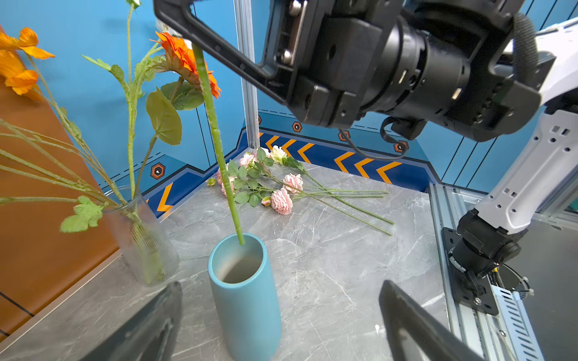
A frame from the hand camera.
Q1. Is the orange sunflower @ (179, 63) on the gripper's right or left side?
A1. Looks like left.

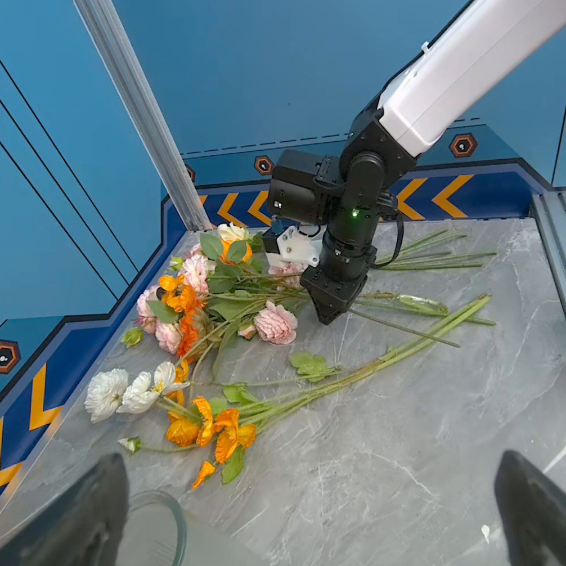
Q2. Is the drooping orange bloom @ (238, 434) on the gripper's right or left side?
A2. Looks like left.

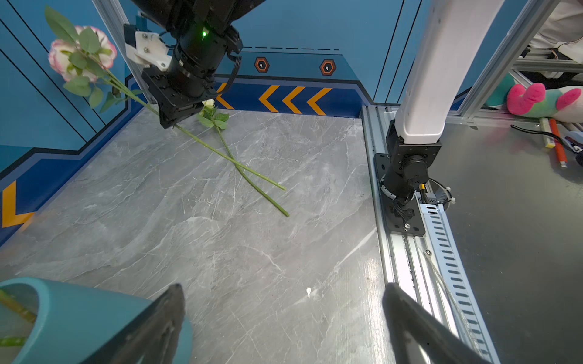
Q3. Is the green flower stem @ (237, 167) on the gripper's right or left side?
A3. Looks like left.

